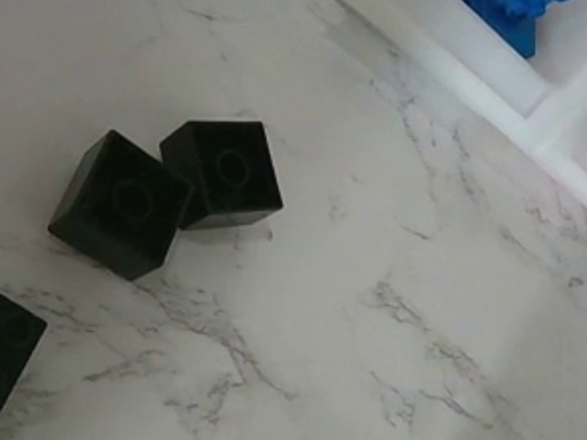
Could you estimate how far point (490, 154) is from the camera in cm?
39.9
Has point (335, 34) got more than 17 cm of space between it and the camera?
yes
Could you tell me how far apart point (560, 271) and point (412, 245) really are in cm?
11.0
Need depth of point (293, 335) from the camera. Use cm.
28.6
